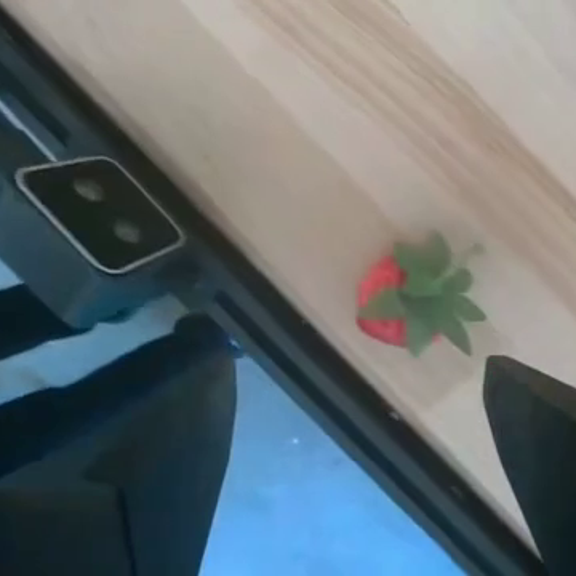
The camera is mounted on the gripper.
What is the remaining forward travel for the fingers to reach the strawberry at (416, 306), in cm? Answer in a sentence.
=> Only counting the approach direction, the strawberry at (416, 306) is forward of the fingertip plane by 3.8 cm.
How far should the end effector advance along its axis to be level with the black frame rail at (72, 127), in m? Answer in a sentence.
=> Counting only the direction the gripper points, the black frame rail at (72, 127) is ahead of the jaw tips by 0.099 m.
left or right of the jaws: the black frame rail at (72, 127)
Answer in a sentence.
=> To bring the tool in line with the black frame rail at (72, 127), nudge it left.
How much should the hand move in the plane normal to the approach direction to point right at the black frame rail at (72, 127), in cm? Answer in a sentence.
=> The alignment correction needed for the black frame rail at (72, 127) in the end effector's frame is 10.1 cm left and 4.4 cm up.
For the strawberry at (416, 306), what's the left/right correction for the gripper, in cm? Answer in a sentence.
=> I need to move sideways to line up with the strawberry at (416, 306), and the move is 1.6 cm right.
